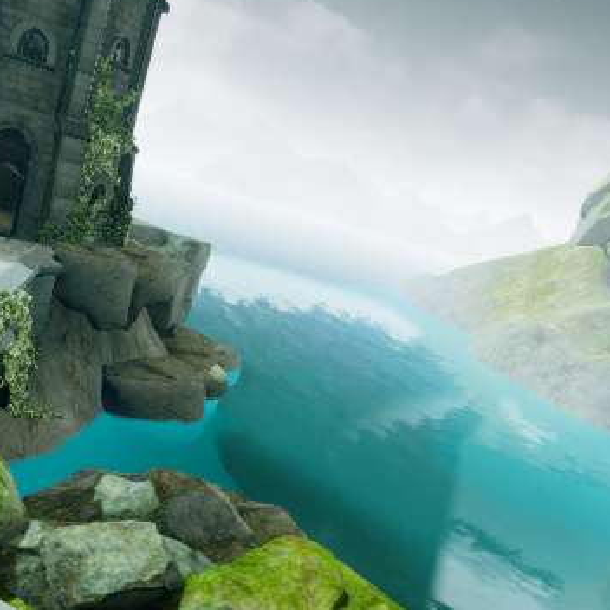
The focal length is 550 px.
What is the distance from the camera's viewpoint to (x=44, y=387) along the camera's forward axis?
17.5 m

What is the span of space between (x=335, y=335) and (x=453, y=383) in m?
18.8

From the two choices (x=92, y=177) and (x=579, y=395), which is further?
(x=579, y=395)

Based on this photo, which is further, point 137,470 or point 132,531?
point 137,470

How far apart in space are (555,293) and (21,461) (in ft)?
177

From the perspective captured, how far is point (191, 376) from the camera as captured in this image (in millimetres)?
20725

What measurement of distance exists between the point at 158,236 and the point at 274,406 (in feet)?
53.4

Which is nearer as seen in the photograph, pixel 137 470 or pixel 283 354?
pixel 137 470

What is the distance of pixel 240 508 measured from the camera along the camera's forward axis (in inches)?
570

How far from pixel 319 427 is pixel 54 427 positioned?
25411 mm

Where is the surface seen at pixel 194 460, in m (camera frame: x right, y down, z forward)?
(-4.35, 6.16, 22.57)

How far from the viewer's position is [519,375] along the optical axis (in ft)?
138

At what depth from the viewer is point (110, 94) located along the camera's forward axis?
19.4 meters

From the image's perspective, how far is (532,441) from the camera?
34.9 metres

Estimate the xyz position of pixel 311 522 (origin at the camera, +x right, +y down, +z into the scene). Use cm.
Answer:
(39, 1178, 3079)

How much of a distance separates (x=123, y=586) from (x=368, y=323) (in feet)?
183

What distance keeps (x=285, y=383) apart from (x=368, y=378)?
972cm

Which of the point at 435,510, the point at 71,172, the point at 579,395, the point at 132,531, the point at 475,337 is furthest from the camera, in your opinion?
the point at 475,337

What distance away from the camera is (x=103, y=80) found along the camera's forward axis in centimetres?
1907

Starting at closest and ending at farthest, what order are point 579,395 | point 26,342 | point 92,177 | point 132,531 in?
point 132,531 → point 26,342 → point 92,177 → point 579,395

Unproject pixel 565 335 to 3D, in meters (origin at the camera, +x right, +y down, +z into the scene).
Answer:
(21.29, 2.41, 44.83)

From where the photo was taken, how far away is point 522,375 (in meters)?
41.8

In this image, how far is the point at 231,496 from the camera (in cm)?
1599
